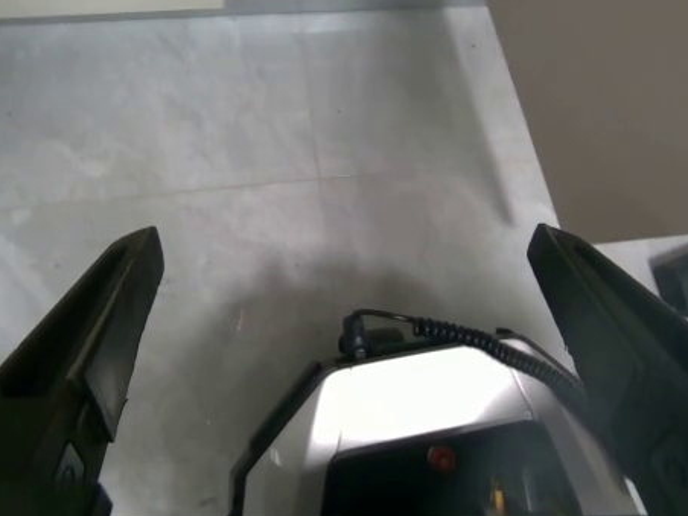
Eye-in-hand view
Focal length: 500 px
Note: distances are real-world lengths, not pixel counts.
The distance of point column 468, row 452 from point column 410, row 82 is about 583 millimetres.
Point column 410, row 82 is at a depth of 844 millimetres.
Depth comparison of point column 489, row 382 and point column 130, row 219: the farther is point column 130, row 219.
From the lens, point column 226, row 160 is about 774 millimetres away.
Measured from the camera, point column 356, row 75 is 826 millimetres away.
